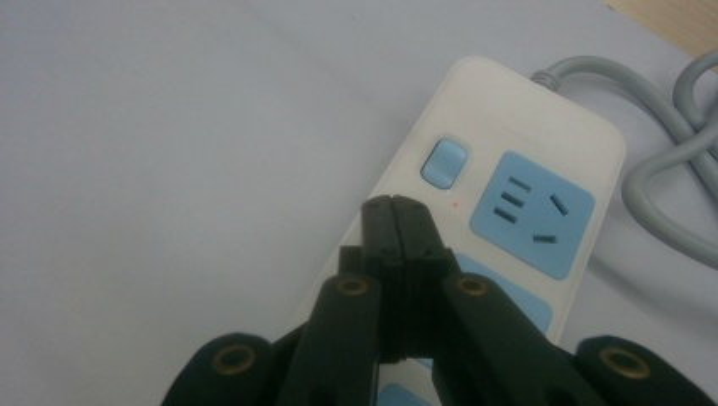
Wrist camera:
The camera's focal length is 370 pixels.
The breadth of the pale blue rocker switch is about 11 millimeters.
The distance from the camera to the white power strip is 125 millimeters.
